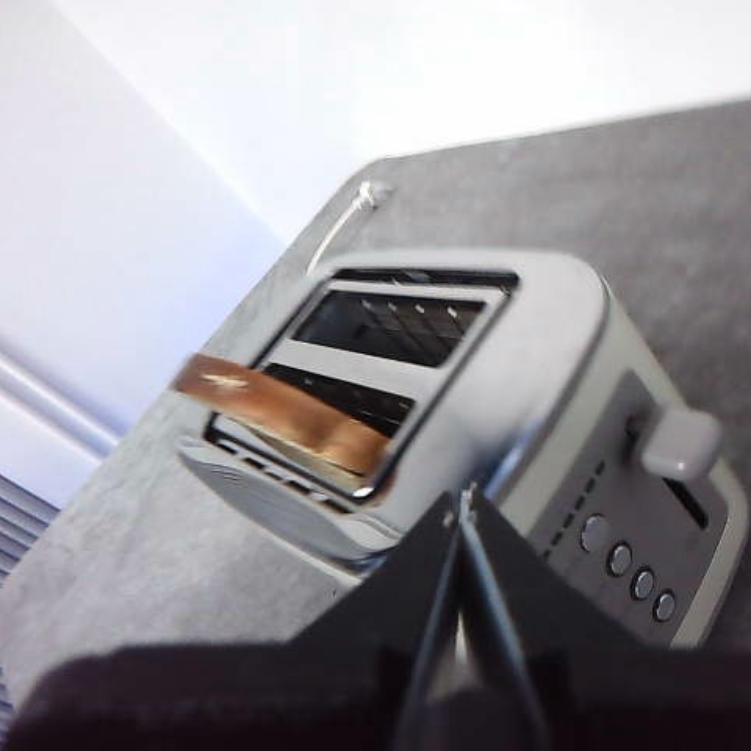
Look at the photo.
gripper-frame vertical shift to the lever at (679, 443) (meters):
0.041 down
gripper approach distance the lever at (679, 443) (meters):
0.118
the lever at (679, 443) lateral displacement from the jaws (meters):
0.076 right
